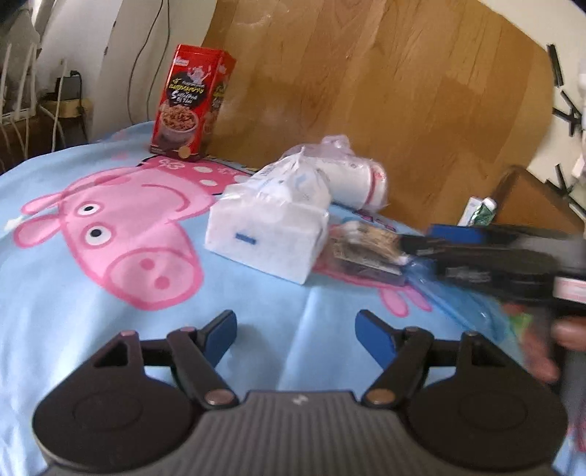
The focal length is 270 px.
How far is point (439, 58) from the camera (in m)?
0.36
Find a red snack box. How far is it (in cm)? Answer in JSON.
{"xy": [192, 98], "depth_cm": 33.9}
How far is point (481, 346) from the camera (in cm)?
7.6
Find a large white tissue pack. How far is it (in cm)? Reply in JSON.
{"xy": [267, 223], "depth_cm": 19.1}
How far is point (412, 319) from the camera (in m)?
0.22
